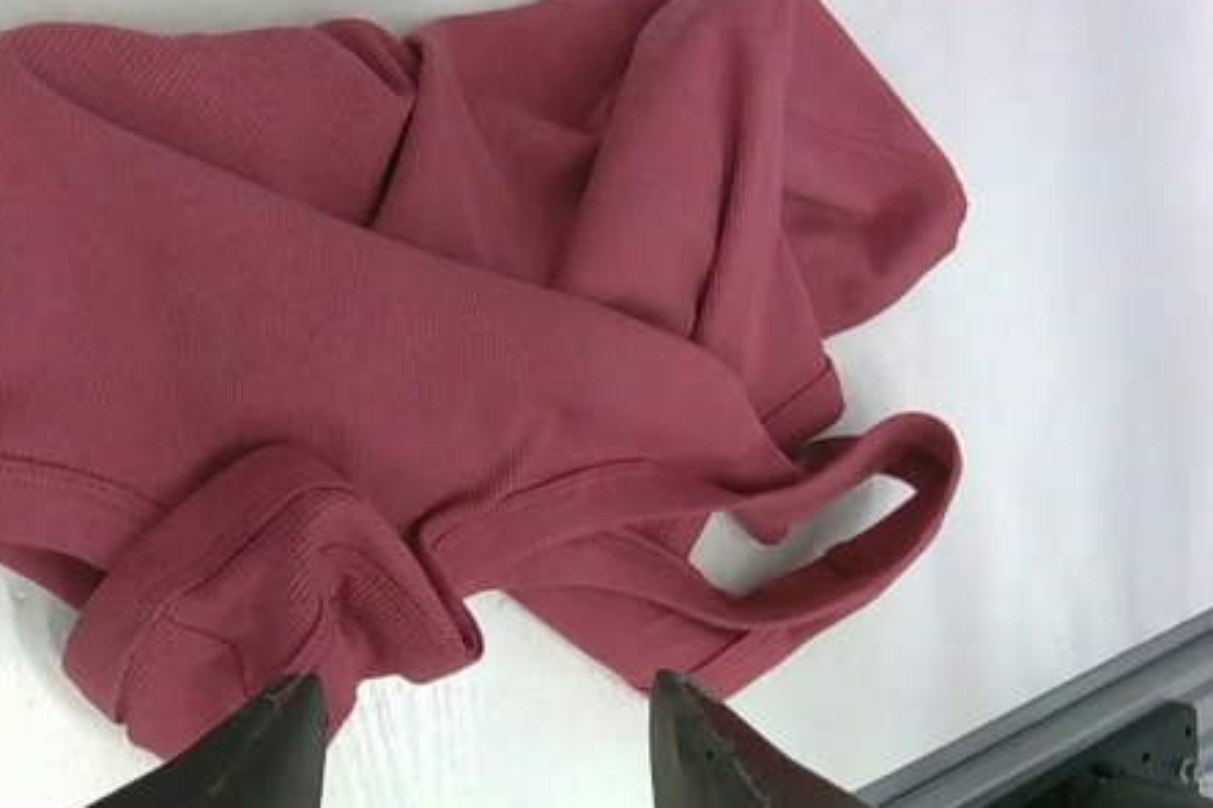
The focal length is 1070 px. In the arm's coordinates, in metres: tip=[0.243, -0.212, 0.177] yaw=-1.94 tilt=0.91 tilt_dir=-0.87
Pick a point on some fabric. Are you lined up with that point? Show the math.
Fabric: at (308, 335)
Where the gripper would land if lowered vertically: (233, 599)
Gap right in the picture: about 0.021 m
Gap up in the picture: about 0.062 m
Picture right, in the arm's axes = (cos(yaw), sin(yaw)) = (cos(-1.94), sin(-1.94)) = (-0.361, -0.933)
Picture up, in the arm's axes = (-sin(yaw), cos(yaw)) = (0.933, -0.361)
Move = gap right * picture right + gap up * picture up = 0.021 * (-0.361, -0.933) + 0.062 * (0.933, -0.361) = (0.050, -0.042) m
Target = tip + move = (0.243, -0.212) + (0.050, -0.042) = (0.293, -0.254) m
Length of the move = sqrt(0.050^2 + (-0.042)^2) = 0.065 m
Lined up (within 0.02 m)? 0.065 >= 0.02, so no
